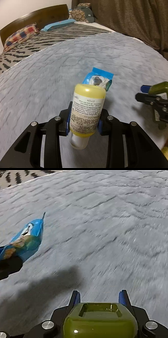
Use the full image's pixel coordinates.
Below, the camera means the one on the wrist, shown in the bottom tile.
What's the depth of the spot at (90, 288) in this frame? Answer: around 7.3 in
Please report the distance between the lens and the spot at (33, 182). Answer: around 21.1 in
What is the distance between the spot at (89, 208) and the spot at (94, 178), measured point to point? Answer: around 5.9 in
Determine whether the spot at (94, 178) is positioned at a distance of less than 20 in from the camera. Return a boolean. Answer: true
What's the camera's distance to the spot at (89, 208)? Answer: around 11.9 in
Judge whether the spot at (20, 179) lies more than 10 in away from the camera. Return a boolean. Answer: true
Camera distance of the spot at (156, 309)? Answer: around 5.7 in
